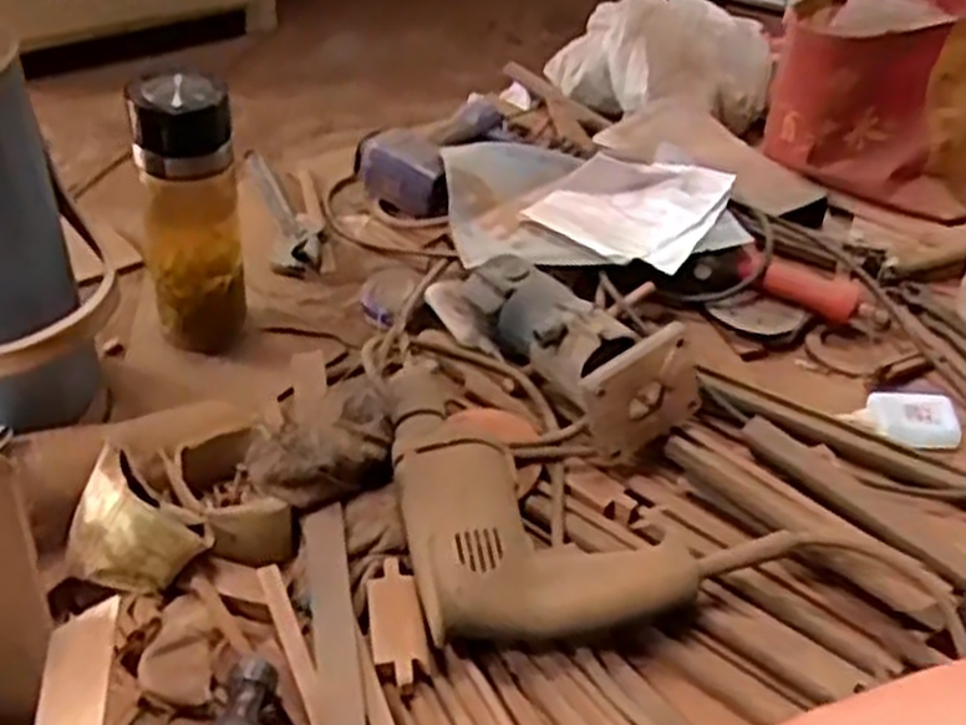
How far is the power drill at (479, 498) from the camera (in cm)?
69.1
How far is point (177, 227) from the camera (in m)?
0.778
